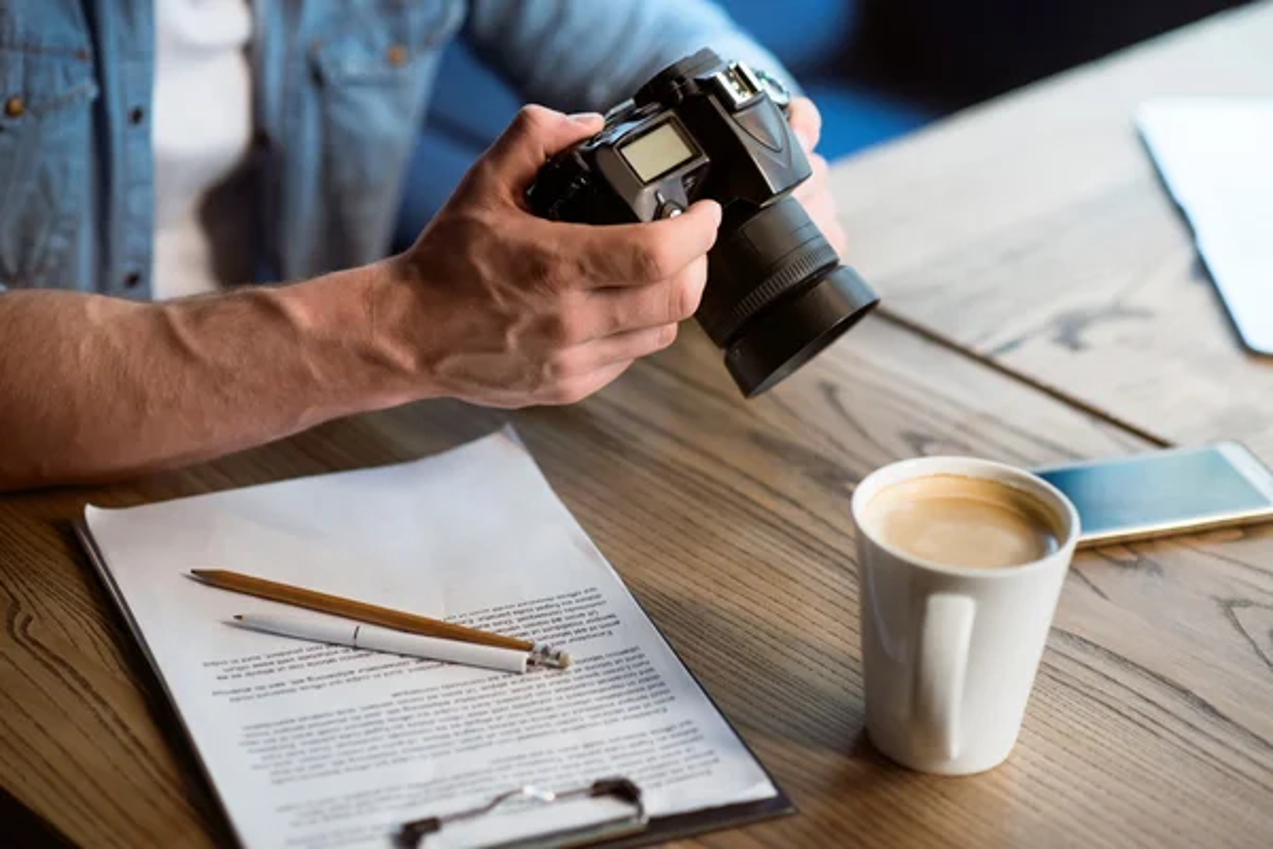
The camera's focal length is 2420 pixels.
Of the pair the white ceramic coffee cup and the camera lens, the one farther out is the camera lens.
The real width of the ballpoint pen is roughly 0.9 centimetres.
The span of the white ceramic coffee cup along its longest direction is 12.3 centimetres.
